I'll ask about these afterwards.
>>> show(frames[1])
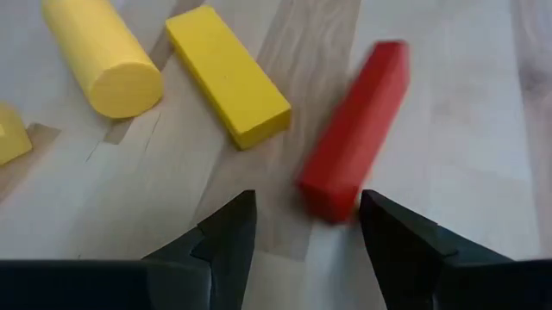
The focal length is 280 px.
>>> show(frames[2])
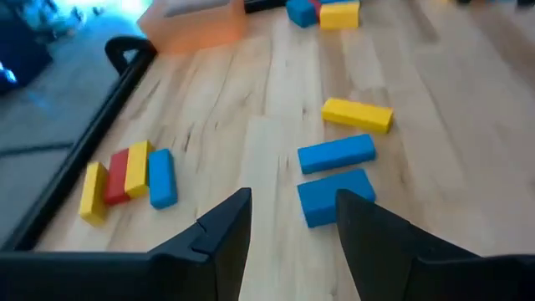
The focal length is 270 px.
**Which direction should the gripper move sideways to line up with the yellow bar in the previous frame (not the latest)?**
left

